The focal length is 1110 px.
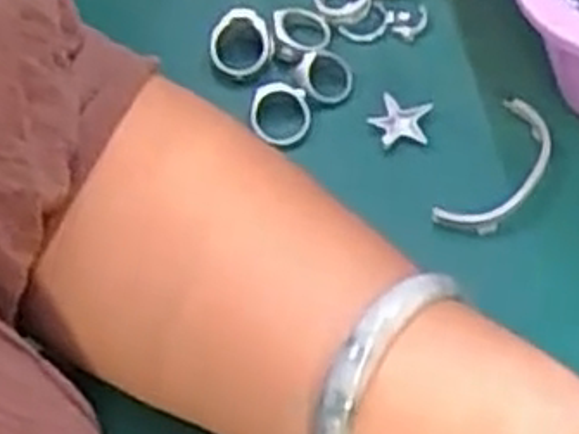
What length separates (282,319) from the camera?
29.3 cm

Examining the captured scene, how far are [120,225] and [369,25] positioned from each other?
0.611 feet

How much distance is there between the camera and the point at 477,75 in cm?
44.7

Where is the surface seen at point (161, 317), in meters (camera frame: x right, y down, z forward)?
(-0.035, 0.028, 0.311)

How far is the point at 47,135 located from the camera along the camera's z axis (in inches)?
11.90

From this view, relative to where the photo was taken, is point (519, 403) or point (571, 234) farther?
point (571, 234)

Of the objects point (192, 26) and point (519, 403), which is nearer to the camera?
point (519, 403)

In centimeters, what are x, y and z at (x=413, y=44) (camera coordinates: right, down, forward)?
(5.2, -7.2, 45.9)

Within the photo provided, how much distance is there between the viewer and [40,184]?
299 mm

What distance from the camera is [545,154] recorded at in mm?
420

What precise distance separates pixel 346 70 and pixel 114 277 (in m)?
0.168

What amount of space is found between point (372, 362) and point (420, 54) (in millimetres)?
205

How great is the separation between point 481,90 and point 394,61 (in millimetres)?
39

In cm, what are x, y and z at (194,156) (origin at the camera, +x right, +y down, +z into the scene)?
(-2.8, -1.8, 32.8)

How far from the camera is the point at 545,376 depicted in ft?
0.897

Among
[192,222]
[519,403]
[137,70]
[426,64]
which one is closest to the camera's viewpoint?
[519,403]

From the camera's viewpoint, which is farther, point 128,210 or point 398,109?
point 398,109

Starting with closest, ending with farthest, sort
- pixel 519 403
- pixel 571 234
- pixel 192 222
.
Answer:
pixel 519 403 → pixel 192 222 → pixel 571 234

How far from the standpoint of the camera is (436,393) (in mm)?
275

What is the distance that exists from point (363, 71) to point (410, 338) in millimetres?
191

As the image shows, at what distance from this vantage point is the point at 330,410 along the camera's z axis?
0.283 m

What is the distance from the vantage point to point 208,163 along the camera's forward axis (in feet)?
1.071

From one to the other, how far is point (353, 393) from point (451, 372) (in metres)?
0.026
